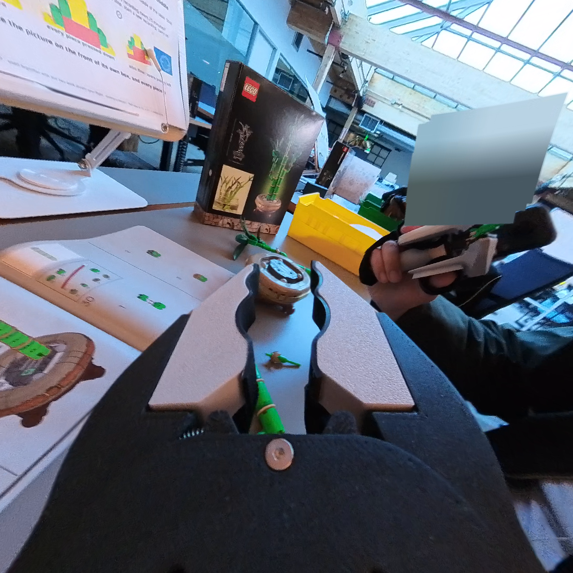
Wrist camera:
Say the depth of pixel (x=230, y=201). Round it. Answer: 48 cm.
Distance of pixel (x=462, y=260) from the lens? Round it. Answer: 20 cm.
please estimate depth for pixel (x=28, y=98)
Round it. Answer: 23 cm.
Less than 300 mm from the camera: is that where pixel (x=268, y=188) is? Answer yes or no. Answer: No.
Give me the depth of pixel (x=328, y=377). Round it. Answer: 7 cm.
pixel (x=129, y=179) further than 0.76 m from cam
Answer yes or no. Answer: No.
